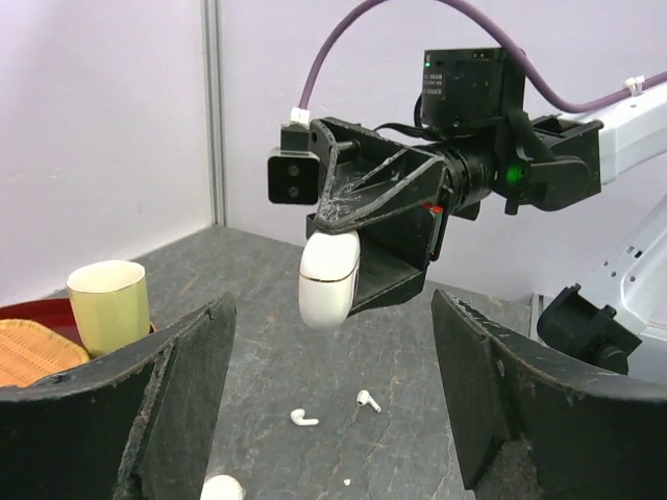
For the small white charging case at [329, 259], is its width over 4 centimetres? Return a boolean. false
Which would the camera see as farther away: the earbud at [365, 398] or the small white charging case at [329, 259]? the earbud
